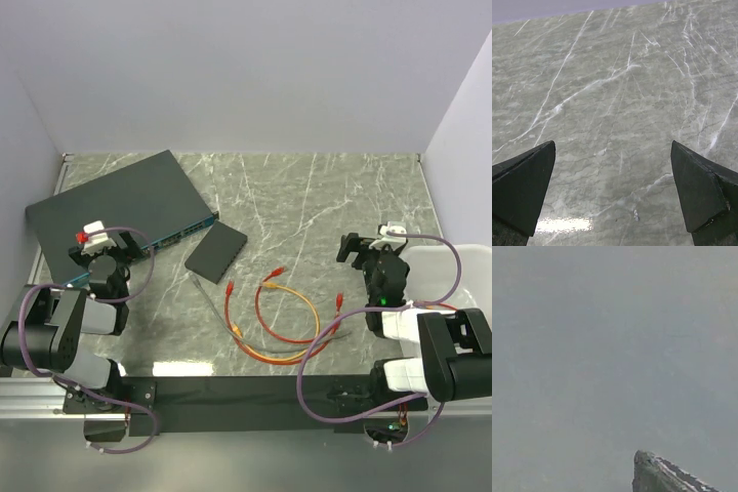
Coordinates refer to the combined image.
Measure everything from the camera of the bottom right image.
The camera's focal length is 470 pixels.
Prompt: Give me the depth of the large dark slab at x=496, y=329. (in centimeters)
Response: ~25.2 centimeters

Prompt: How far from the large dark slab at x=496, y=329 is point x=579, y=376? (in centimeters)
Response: ~5.3 centimeters

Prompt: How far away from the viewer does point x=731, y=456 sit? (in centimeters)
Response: ~24.5 centimeters

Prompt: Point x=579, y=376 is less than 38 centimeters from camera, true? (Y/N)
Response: Y

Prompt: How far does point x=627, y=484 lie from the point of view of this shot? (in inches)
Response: ~8.5 inches

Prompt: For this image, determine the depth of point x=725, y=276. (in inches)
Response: ~13.5 inches

